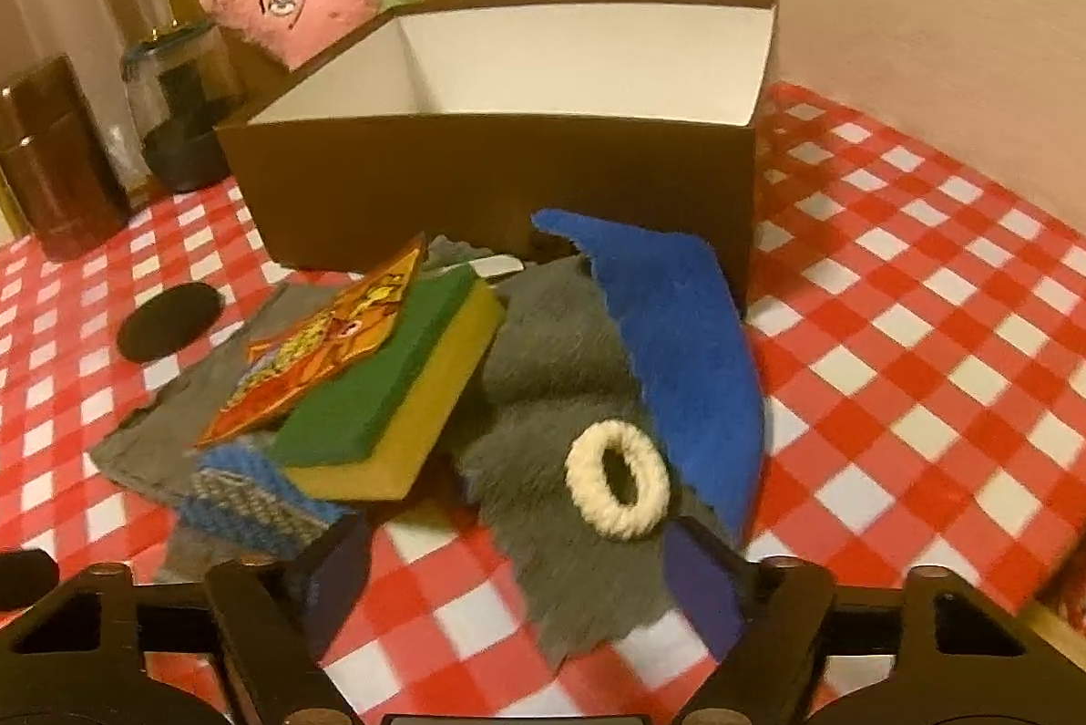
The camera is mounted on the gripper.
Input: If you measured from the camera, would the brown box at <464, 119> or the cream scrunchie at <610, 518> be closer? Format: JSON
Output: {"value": "cream scrunchie"}
